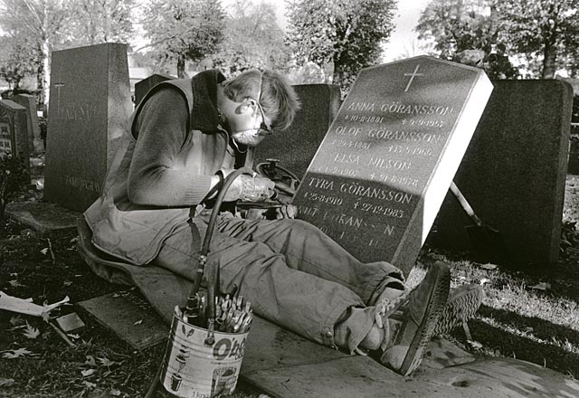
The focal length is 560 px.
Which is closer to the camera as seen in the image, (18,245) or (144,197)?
(144,197)

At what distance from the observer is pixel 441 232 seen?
6.19m

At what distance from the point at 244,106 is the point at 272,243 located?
2.81 feet

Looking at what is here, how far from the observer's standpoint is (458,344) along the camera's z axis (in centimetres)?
336

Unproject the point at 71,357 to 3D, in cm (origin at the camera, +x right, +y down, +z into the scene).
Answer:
(-110, 80, 281)

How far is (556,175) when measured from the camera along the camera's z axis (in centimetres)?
521

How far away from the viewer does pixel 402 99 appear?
468cm

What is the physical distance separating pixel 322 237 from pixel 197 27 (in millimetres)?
45942

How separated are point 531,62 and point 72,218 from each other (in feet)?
152

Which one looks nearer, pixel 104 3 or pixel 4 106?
pixel 4 106

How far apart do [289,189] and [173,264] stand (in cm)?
177

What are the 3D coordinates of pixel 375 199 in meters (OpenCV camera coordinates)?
(0.66, 0.00, 4.27)

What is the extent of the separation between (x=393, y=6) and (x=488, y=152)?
38.5 m

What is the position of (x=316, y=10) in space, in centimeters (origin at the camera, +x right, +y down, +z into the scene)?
(190, -1346, 4003)

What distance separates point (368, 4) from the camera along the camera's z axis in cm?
3997

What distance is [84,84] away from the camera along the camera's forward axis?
20.5 feet

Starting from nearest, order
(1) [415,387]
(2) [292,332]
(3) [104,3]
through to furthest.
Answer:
(1) [415,387] < (2) [292,332] < (3) [104,3]

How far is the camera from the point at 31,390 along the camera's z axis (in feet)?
8.13

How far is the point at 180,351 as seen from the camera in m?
2.19

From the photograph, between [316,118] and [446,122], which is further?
[316,118]

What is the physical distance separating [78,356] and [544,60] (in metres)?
40.0

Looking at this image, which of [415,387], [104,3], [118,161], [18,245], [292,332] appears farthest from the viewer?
[104,3]

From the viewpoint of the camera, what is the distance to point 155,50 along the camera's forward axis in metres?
46.6
